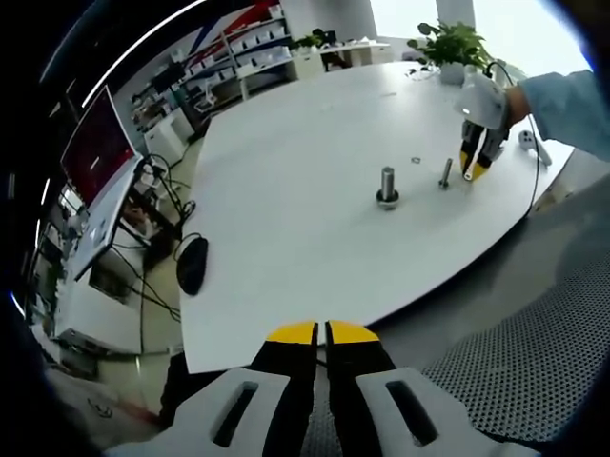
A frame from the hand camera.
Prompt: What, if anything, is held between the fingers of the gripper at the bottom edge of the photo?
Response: The gripper at the bottom edge is not holding anything.

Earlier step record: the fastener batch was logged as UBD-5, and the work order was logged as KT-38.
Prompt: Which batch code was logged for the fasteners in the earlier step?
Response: UBD-5

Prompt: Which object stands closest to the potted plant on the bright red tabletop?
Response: The tabletop is white, not red.

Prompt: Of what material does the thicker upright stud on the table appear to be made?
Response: It appears to be made of metal.

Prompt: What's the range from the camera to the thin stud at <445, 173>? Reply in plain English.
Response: It's 28 cm away.

